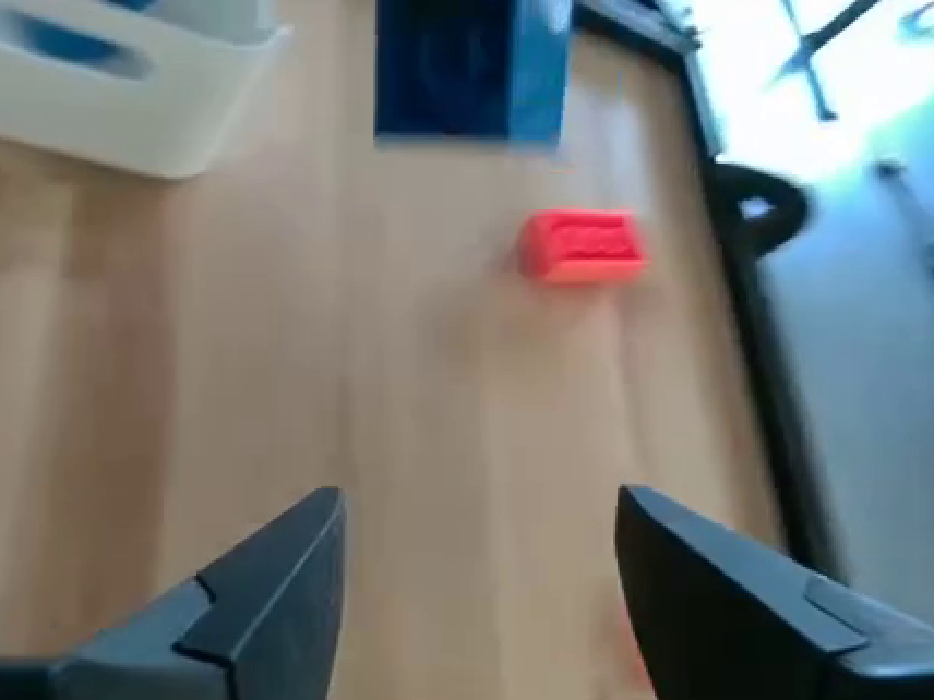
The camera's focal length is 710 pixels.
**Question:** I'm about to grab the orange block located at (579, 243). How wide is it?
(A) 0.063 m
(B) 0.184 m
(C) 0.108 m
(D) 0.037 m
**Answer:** D

